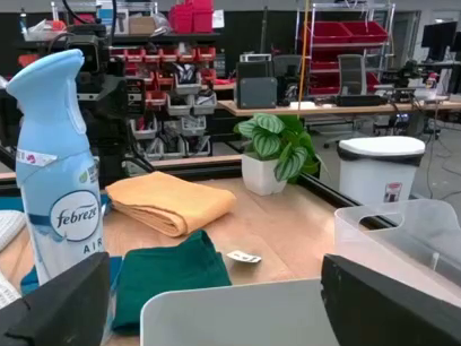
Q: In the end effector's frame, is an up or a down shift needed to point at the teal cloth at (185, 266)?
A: Down.
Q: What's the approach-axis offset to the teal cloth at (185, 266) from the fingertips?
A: About 27 cm.
